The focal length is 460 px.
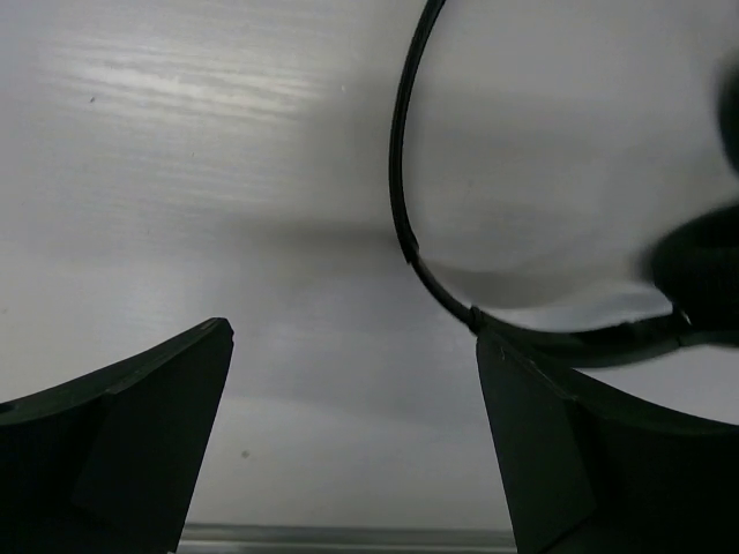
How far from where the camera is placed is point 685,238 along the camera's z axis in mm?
200

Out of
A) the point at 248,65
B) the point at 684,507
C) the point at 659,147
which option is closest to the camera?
the point at 684,507

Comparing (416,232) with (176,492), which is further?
(416,232)

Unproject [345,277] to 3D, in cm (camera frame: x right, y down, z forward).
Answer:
(-1.0, -0.2, 19.3)

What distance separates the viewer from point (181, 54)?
161 mm

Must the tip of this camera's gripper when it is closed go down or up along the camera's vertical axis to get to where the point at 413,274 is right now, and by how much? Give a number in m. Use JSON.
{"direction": "up", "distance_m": 0.020}

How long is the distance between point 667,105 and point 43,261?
0.849ft

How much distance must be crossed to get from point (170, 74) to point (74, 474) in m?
0.14

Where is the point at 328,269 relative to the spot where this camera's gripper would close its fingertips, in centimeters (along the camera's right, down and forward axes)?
(-1.1, -2.2, 4.2)

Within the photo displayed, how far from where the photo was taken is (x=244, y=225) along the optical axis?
18.2cm

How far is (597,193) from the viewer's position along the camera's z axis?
0.19 m

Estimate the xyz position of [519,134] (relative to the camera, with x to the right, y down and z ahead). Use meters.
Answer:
(0.059, -0.058, 0.179)

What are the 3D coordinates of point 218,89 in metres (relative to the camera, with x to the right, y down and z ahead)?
(-0.055, -0.070, 0.165)

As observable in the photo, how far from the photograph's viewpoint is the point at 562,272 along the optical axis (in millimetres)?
200

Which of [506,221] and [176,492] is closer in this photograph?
[176,492]

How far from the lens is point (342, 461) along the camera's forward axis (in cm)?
22.4

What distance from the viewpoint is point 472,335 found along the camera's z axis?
0.21 metres

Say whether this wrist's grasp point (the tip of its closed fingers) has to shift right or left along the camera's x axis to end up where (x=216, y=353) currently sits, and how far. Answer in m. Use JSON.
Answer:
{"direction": "left", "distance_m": 0.041}

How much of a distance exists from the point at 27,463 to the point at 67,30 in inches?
6.12

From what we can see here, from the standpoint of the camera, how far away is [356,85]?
0.554 feet

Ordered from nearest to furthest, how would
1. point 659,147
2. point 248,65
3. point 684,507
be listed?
point 684,507 → point 248,65 → point 659,147

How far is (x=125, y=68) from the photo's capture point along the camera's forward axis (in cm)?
16.0

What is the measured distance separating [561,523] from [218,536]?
0.21m

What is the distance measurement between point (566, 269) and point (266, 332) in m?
0.14

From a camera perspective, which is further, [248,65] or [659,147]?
[659,147]

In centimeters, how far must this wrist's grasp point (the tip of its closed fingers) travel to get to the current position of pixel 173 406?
5.9

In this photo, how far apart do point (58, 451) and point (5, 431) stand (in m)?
0.01
